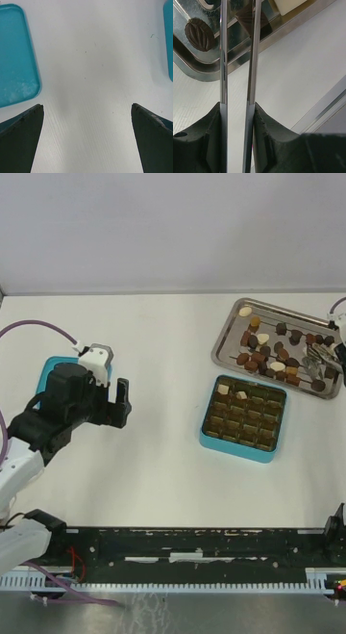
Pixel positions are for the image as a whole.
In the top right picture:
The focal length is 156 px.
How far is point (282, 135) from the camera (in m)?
0.070
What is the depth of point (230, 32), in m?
0.172
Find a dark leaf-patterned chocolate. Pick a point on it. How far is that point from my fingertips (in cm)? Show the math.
Where the fingertips would meet: at (237, 104), depth ≈ 15.0 cm
Dark leaf-patterned chocolate: at (199, 34), depth ≈ 15.5 cm
Ahead = object depth - fingertip depth = 15.5 - 15.0 = 0.5 cm
Right of the fingertips ≈ -3.8 cm
Down from the fingertips ≈ -6.9 cm
Distance = √(ahead² + right² + down²) = √(0.5² + (-3.8)² + (-6.9)²) = 7.9 cm
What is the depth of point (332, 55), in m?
0.191
